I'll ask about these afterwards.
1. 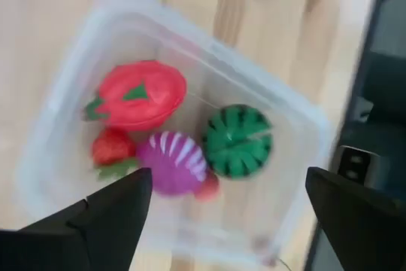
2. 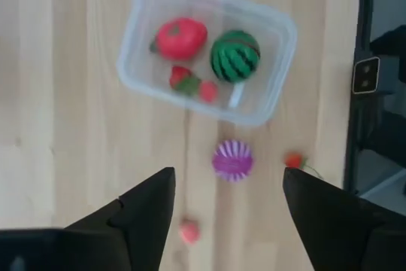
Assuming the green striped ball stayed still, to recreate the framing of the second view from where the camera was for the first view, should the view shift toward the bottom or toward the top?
toward the bottom

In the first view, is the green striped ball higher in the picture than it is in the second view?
no

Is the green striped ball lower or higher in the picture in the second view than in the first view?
higher

